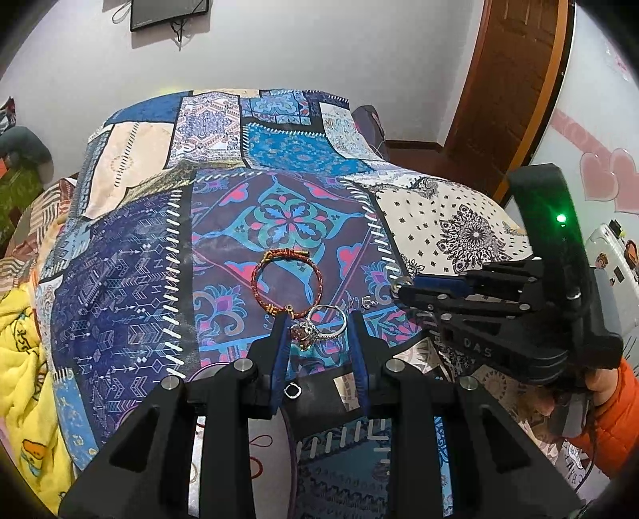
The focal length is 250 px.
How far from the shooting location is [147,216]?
0.640ft

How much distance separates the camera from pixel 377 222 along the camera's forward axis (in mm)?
258

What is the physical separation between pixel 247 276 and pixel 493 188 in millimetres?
1907

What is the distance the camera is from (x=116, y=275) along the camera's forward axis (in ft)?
0.527

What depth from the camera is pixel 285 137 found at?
1.773 feet

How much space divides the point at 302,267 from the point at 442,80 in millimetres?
2098

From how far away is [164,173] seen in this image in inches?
14.54

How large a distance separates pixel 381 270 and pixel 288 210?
0.107m

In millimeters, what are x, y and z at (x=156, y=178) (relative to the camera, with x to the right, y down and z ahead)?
(-294, -141, 351)

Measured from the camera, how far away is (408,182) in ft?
1.164

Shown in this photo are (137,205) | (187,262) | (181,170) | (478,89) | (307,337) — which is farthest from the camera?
(478,89)

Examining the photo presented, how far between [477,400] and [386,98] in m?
1.852

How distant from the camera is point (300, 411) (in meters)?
0.133

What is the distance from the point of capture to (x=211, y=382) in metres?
0.069

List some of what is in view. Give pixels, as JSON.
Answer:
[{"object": "wall-mounted screen", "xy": [170, 14]}, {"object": "jewelled ring", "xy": [306, 333]}, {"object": "orange sleeve", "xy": [615, 418]}, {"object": "silver ring", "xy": [330, 321]}, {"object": "wooden door", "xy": [511, 88]}]

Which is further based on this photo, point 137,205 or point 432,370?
point 137,205

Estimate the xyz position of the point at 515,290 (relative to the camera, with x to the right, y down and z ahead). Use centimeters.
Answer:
(14.7, 2.5, 14.1)

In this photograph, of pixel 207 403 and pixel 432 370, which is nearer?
pixel 207 403
